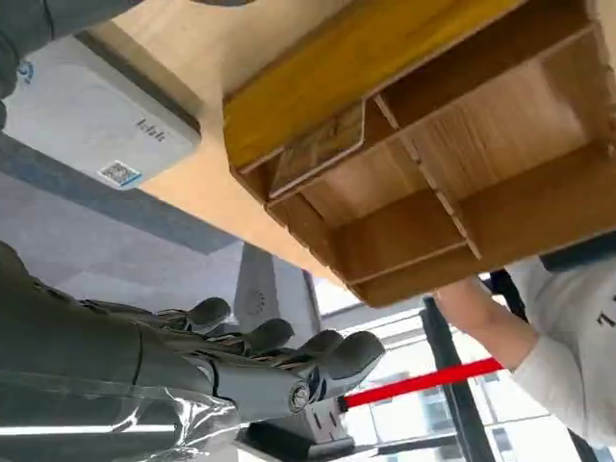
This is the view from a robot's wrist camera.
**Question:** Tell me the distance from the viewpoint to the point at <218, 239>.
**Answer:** 2.08 meters

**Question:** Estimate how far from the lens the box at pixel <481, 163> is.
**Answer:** 0.31 meters

